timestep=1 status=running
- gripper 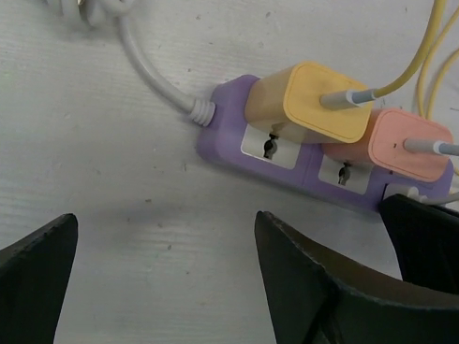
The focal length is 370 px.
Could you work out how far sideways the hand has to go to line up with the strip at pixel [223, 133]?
right by 2.7 cm
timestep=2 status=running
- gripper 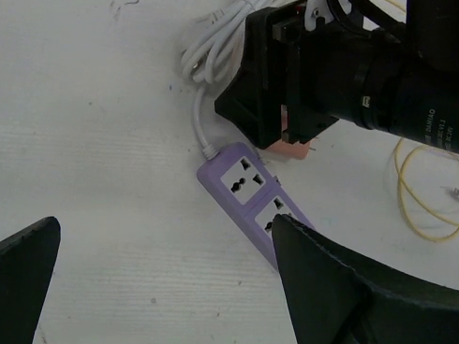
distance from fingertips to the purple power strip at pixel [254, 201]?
about 20.0 cm
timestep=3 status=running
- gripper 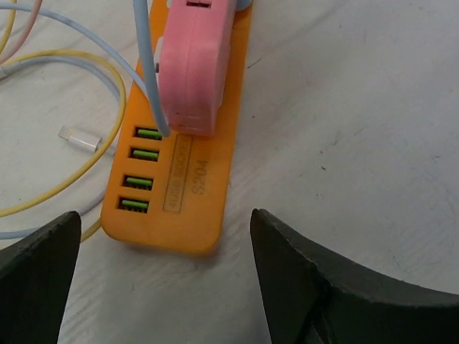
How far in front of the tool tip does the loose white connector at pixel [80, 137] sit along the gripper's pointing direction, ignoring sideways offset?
about 5.3 cm
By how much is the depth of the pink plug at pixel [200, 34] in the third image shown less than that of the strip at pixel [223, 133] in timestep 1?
8.6 cm
